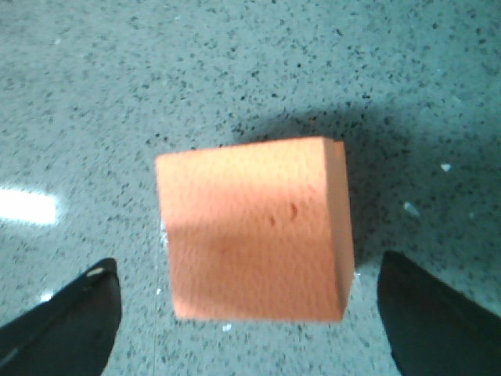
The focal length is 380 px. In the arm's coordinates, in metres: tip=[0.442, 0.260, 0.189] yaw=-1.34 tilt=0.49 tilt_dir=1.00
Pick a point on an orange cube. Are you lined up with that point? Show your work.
Orange cube: pixel (256, 213)
Where the gripper would land: (268, 276)
Error right in the picture ≈ -0.003 m
Error up in the picture ≈ 0.020 m
Picture right, in the arm's axes = (cos(yaw), sin(yaw)) = (cos(-1.34), sin(-1.34)) = (0.229, -0.973)
Picture up, in the arm's axes = (-sin(yaw), cos(yaw)) = (0.973, 0.229)
Move = error right × picture right + error up × picture up = -0.003 × (0.229, -0.973) + 0.020 × (0.973, 0.229) = (0.019, 0.007) m
Goal = tip + move = (0.442, 0.260) + (0.019, 0.007) = (0.461, 0.267) m
Distance to move = √(0.019² + 0.007²) = 0.02025 m
Lined up (within 0.02 m)? 0.02025 ≥ 0.02, so no
